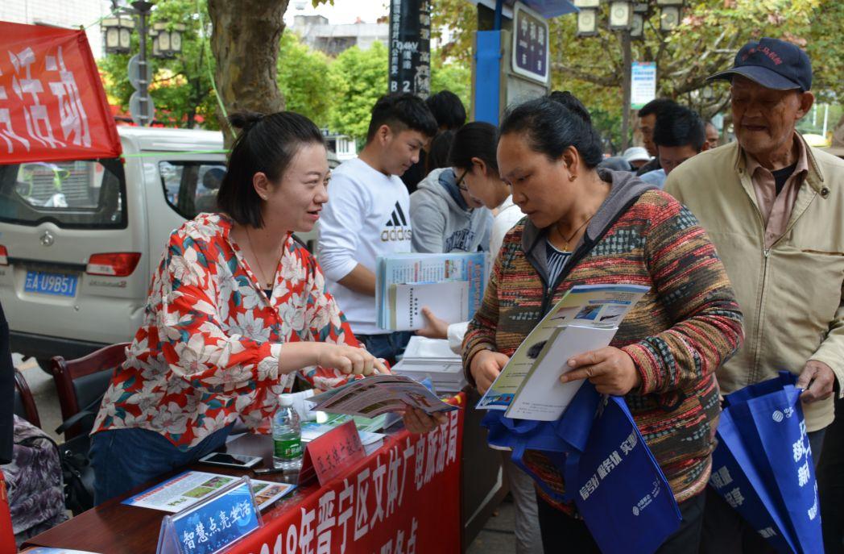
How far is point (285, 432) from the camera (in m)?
2.164
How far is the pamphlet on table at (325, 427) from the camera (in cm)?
249.6
